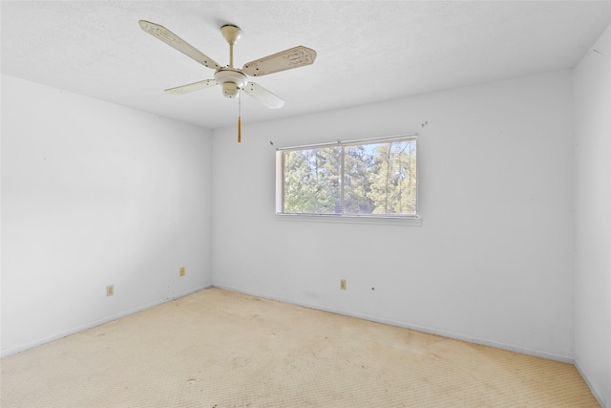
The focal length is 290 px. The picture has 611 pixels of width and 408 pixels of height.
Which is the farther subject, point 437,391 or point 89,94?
point 89,94

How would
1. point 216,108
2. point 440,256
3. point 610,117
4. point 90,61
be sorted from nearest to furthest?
point 610,117, point 90,61, point 440,256, point 216,108

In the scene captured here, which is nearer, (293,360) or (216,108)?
(293,360)

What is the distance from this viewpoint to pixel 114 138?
307cm

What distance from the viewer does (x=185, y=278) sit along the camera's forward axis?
12.7 ft

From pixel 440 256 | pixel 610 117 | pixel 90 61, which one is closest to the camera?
pixel 610 117

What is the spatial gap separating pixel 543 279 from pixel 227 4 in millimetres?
2944

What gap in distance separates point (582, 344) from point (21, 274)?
4397mm

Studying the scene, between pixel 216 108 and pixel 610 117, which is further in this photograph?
pixel 216 108

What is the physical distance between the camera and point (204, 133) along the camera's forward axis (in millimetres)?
4102

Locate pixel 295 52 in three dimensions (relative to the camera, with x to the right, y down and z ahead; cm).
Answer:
(-5, -73, 140)

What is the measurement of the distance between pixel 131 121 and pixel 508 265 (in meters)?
3.97

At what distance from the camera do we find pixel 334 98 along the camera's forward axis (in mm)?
2902

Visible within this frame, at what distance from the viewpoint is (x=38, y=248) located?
2535 mm

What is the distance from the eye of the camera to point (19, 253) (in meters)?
2.42

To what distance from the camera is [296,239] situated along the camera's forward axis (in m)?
3.52

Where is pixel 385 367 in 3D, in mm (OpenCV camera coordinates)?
(601, 1230, 2199)

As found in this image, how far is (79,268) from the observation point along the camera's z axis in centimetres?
281

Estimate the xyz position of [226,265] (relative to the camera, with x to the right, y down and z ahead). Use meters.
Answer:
(-1.10, 0.86, 4.09)

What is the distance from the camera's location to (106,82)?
249 centimetres

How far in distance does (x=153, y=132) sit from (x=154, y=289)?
1.87 meters

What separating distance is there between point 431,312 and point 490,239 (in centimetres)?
86

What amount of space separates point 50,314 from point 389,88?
366 centimetres
